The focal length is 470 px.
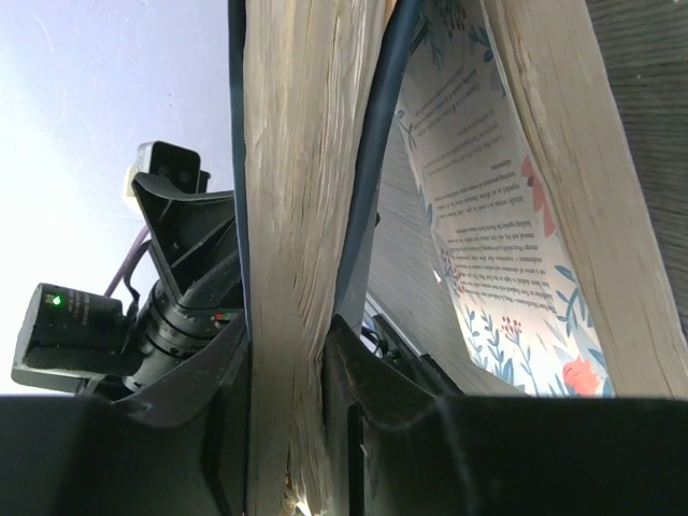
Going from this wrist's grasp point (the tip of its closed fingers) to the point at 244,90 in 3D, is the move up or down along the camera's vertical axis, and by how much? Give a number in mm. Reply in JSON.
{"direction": "up", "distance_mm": 59}

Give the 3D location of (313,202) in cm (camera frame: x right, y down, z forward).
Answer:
(-0.7, -1.3, 11.0)

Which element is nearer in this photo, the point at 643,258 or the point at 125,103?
the point at 643,258

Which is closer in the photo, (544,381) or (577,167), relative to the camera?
(577,167)

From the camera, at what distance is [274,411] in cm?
11.5

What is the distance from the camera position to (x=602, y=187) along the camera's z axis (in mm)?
153

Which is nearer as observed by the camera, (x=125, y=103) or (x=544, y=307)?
(x=544, y=307)

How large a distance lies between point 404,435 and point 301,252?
7.1 cm

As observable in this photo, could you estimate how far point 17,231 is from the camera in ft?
2.017

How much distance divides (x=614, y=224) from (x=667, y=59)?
0.047m

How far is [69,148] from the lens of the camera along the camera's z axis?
0.604m

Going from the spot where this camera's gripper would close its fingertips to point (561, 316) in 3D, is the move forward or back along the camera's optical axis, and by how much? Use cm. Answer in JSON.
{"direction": "forward", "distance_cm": 2.1}

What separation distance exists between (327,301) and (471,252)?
0.130 meters

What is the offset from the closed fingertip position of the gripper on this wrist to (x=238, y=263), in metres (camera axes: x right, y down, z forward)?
(-0.036, -0.017, 0.084)

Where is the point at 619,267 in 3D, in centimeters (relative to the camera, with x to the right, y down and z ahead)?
(8.6, 0.3, 15.4)

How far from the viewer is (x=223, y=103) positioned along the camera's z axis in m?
0.643

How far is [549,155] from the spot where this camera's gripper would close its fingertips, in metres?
0.096

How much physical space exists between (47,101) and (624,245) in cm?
67.4

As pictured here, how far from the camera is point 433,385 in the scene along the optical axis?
427 mm

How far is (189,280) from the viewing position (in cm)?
24.1

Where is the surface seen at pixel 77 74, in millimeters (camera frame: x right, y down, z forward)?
(-352, -243, 582)

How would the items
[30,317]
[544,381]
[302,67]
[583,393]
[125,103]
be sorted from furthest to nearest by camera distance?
1. [125,103]
2. [30,317]
3. [544,381]
4. [583,393]
5. [302,67]

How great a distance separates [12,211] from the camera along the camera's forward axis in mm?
605

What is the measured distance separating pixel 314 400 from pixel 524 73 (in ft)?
0.382

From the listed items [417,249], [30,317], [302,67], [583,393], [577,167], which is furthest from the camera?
[417,249]

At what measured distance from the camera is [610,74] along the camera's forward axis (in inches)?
6.01

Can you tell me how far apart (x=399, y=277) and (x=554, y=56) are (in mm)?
318
